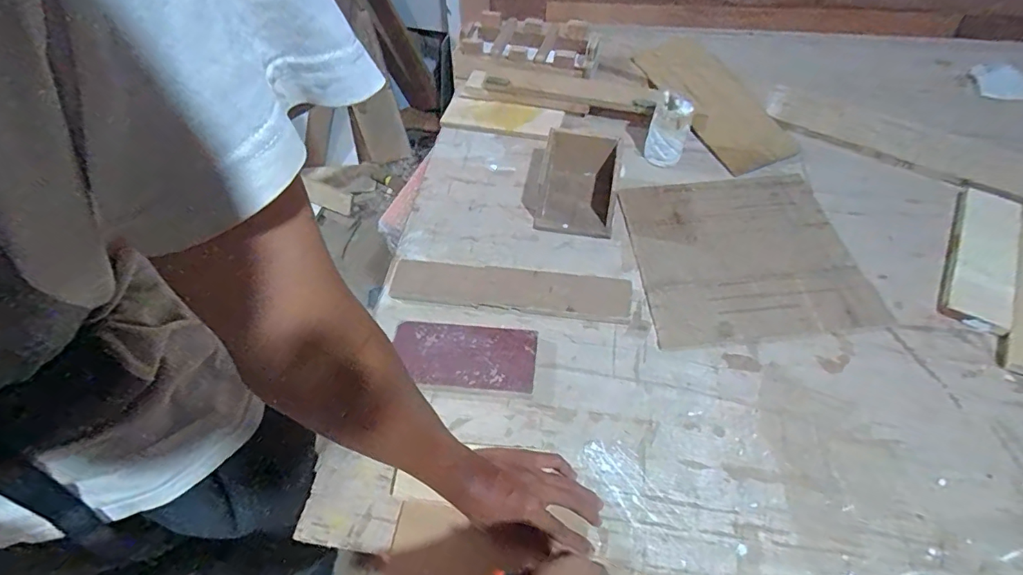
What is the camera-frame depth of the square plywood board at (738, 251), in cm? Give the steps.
Opposite edges: (649, 308), (875, 287)
Physical size across the line of sight ≈ 34.2 cm
Size in pixels = √((875 - 649)² + (308 - 287)²) = 227 px
Focal length ≈ 470 px
Depth = focal length × physical size / size in pixels = 470 × 34.2 / 227 = 70.8 cm
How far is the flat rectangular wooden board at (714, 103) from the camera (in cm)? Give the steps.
Opposite edges: (659, 44), (768, 165)
Physical size across the line of sight ≈ 31.5 cm
Size in pixels = √((768 - 659)² + (165 - 44)²) = 163 px
Depth = focal length × physical size / size in pixels = 470 × 31.5 / 163 = 90.8 cm
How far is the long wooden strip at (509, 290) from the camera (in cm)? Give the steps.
Opposite edges: (388, 275), (631, 302)
Physical size across the line of sight ≈ 35.4 cm
Size in pixels = √((631 - 388)² + (302 - 275)²) = 244 px
Depth = focal length × physical size / size in pixels = 470 × 35.4 / 244 = 68.2 cm
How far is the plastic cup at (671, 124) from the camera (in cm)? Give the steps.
Opposite edges: (680, 95), (657, 166)
Physical size across the line of sight ≈ 12.7 cm
Size in pixels = √((680 - 657)² + (166 - 95)²) = 75 px
Depth = focal length × physical size / size in pixels = 470 × 12.7 / 75 = 79.6 cm
